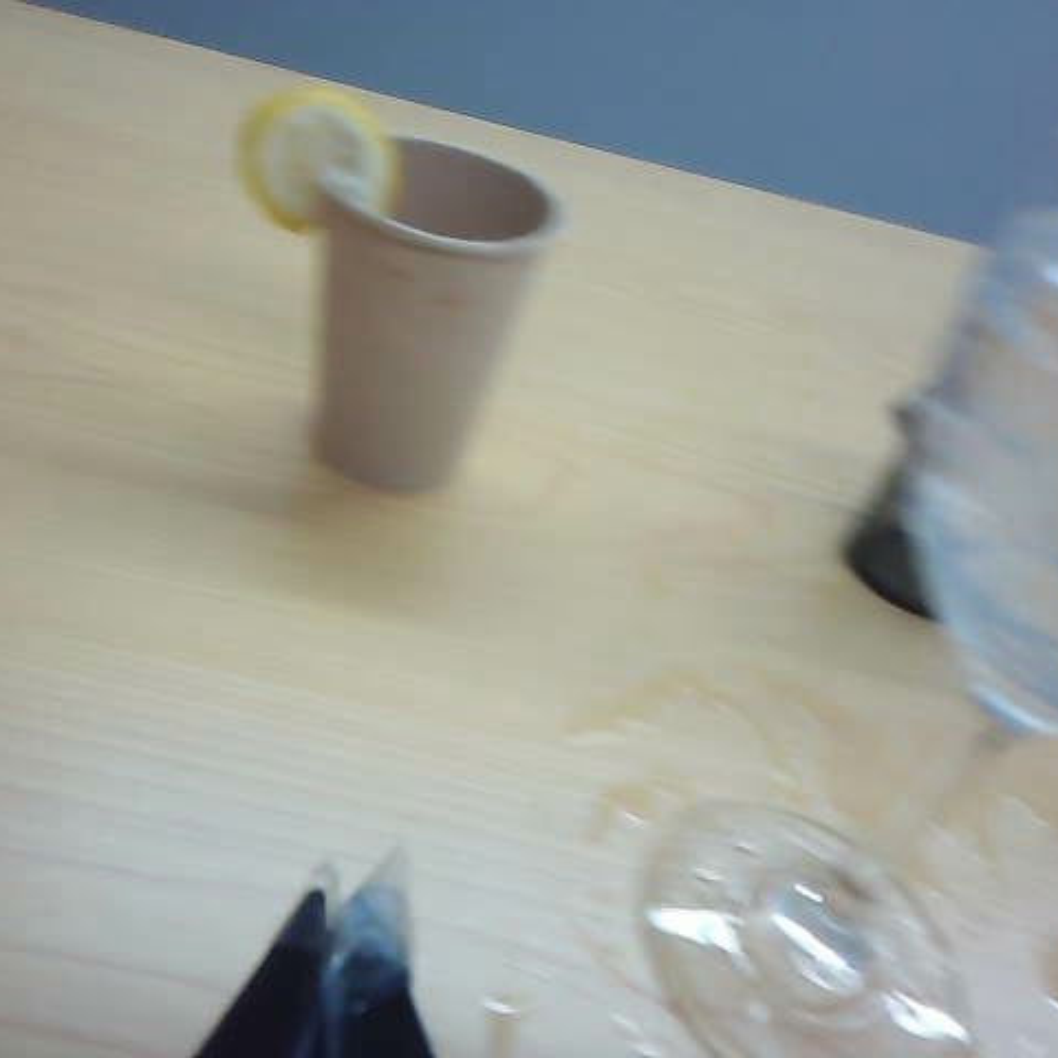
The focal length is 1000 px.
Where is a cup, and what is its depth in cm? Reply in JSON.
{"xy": [426, 281], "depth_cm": 27.1}
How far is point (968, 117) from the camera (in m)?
0.633
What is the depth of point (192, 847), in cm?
21.7
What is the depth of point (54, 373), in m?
0.338
